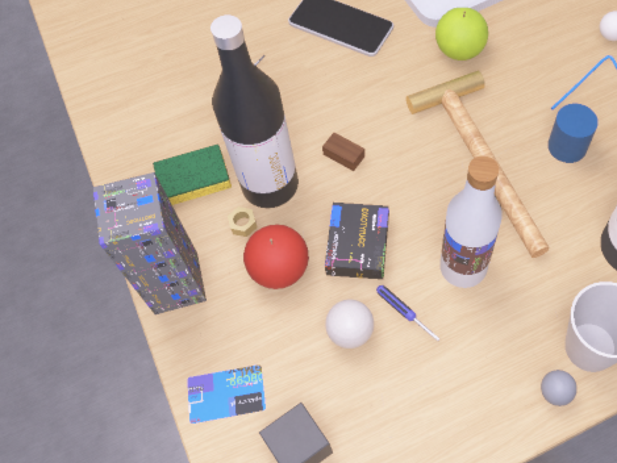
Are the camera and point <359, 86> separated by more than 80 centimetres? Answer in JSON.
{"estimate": true}
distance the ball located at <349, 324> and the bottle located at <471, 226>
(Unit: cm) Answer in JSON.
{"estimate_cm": 18.0}
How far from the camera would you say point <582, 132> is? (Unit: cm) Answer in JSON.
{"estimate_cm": 92.2}
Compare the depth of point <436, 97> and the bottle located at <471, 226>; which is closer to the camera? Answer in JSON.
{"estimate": "bottle located at <471, 226>"}
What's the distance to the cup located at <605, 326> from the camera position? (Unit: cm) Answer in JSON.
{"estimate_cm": 85.7}
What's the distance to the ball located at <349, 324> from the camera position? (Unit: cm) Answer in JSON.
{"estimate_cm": 84.6}
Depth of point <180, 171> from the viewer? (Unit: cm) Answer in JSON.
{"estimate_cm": 99.5}
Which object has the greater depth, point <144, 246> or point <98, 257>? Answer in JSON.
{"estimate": "point <98, 257>"}
